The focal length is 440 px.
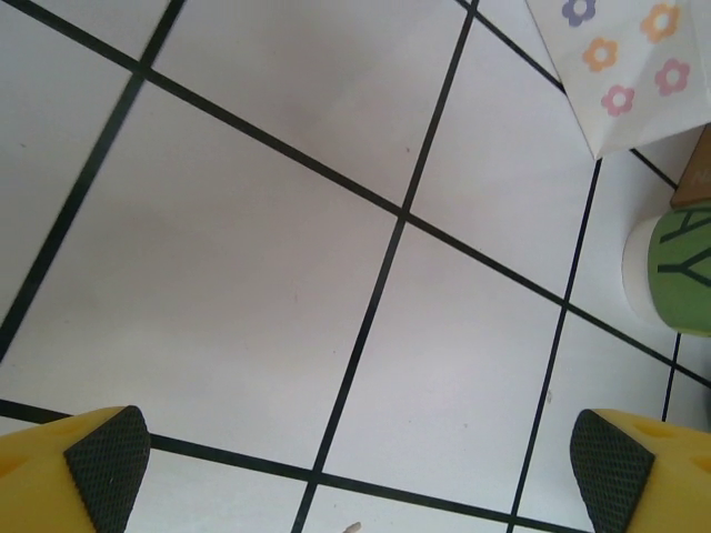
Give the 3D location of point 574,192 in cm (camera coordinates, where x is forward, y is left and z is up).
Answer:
(21.7, -11.0, 3.8)

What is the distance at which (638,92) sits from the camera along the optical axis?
0.195 m

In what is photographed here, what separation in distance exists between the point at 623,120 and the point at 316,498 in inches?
8.36

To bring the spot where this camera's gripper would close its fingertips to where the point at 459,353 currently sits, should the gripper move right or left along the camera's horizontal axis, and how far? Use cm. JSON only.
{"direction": "right", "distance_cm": 4.2}

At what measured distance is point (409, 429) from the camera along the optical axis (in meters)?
0.168

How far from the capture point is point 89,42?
0.406 feet

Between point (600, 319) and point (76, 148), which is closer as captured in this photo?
point (76, 148)

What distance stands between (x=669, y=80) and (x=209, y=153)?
0.624 ft

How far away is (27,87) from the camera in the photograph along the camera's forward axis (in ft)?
0.384

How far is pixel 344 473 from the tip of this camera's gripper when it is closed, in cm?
7.2

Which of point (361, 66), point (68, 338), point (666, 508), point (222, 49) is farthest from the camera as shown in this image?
point (361, 66)

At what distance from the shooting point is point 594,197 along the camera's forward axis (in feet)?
0.734

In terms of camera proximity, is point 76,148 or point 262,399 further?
point 262,399

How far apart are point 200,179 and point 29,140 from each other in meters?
0.045

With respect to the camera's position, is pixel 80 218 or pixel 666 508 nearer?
pixel 666 508

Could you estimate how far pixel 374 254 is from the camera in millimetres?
164

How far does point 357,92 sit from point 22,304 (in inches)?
4.95

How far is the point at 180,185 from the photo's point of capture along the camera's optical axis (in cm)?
13.4

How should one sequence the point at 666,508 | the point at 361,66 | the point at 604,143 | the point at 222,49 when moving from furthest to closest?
the point at 604,143 > the point at 361,66 > the point at 222,49 > the point at 666,508

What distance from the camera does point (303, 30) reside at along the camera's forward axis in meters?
0.154

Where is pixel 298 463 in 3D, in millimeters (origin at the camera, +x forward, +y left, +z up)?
(147, 19, -66)

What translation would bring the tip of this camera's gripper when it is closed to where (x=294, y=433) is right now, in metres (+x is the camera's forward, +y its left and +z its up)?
(0.053, 0.021, -0.021)

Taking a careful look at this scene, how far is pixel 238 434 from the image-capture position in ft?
0.455

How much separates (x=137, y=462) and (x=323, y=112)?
0.121m

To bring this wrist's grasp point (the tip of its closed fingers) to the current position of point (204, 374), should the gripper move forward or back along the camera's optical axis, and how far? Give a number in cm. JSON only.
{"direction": "forward", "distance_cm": 4.1}

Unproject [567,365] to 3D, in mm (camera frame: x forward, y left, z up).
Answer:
(209, -102, -46)

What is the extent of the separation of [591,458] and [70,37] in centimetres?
16.7
